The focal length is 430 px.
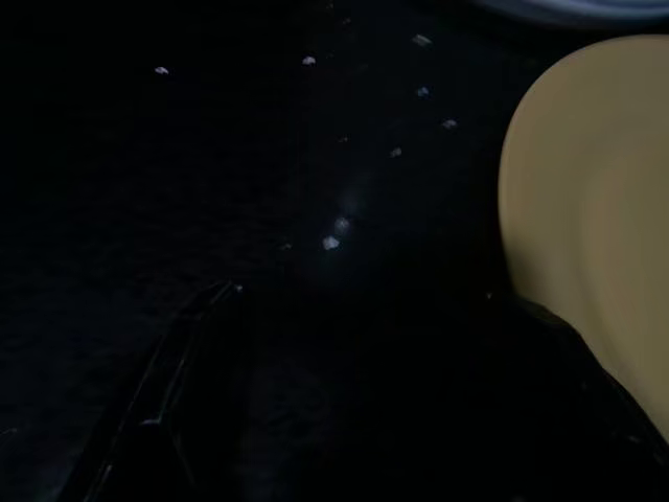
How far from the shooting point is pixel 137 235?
122 millimetres

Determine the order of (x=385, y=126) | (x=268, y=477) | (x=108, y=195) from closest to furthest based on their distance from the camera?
(x=268, y=477) → (x=108, y=195) → (x=385, y=126)

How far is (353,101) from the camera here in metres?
0.162

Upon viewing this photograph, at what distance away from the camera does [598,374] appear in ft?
0.251

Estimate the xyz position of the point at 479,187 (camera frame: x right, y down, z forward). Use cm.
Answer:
(5.1, -2.1, 15.2)

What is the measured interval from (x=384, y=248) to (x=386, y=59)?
0.087 metres

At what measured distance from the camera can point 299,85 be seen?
6.31 inches

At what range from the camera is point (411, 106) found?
16.6 cm

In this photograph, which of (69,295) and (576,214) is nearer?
(69,295)

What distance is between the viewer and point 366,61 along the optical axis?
0.568ft

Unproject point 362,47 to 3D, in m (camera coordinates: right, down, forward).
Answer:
(0.010, -0.082, 0.176)

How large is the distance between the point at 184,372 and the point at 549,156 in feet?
0.449

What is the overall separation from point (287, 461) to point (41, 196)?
0.101m

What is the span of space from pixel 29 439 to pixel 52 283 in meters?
0.038

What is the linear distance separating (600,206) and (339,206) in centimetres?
9.6

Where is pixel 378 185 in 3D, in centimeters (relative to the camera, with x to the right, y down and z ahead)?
(1.4, -2.1, 14.6)

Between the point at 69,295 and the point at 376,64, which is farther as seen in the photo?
the point at 376,64

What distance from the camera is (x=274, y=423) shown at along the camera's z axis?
0.106 meters

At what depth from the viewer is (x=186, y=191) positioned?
0.132 metres

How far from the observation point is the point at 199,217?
5.07 inches

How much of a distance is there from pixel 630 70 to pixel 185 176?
0.592 ft

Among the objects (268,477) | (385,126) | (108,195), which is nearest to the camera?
(268,477)

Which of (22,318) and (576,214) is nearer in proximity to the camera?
(22,318)
